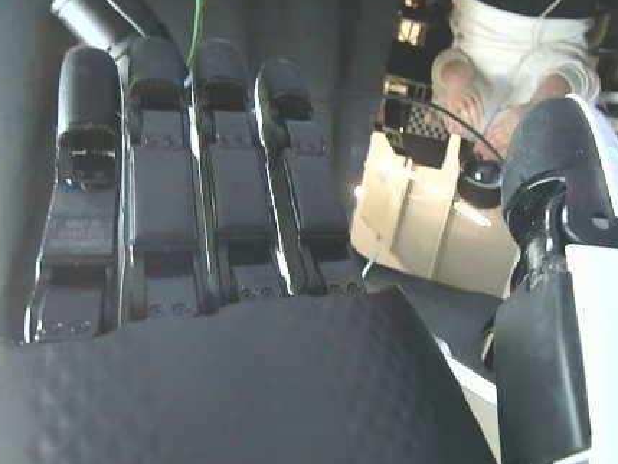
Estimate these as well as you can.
I'd like the distance from the camera to the spot at (474, 54). Use inches. -> about 52.8 inches
need distance the spot at (3, 277) to the spot at (474, 54)
Use inches. -> about 50.7 inches
Can you tell me whether the spot at (19, 46) or the spot at (575, 59) is closer to the camera? -> the spot at (19, 46)
Please tell me the depth of the spot at (543, 18) as seen from the camera. Use inches. -> about 46.0 inches
Which sits further from the lens, the spot at (556, 22) or the spot at (3, 277)? -> the spot at (556, 22)
